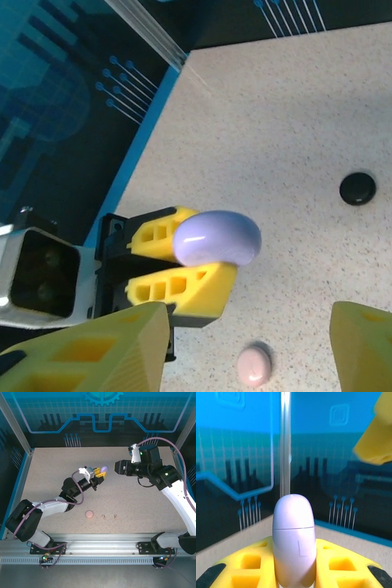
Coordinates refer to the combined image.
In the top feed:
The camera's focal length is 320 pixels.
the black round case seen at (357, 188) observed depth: 0.439 metres
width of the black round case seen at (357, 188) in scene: 0.049 metres
